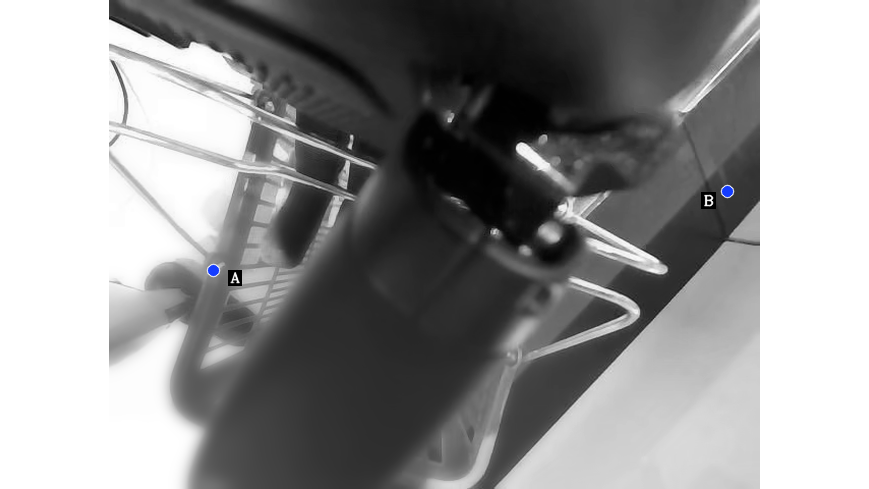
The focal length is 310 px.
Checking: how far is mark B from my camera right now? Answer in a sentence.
It's roughly 61.1cm from the lens.
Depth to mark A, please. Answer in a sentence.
The camera is 21.2cm from mark A.
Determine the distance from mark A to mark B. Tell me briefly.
About 84.5cm apart.
